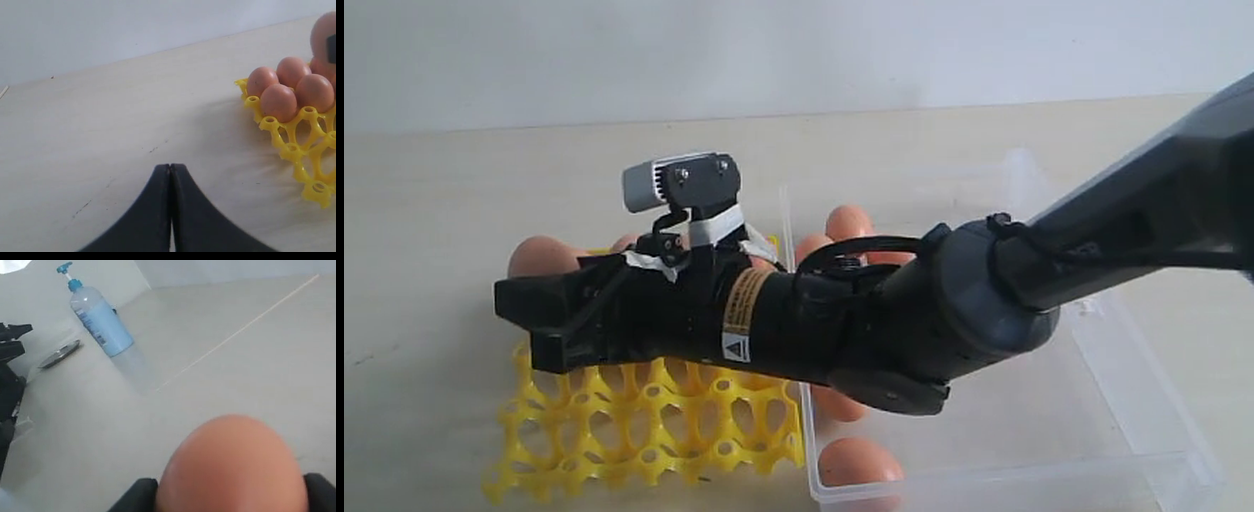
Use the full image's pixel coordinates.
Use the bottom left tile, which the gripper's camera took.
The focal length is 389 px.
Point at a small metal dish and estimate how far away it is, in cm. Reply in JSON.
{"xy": [59, 355], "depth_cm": 157.6}
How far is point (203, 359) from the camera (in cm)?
68.4
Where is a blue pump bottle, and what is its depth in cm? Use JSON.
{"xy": [98, 322], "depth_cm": 105.2}
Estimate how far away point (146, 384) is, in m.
0.730
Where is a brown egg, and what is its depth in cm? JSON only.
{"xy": [231, 510], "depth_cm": 8.7}
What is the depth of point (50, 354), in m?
1.762
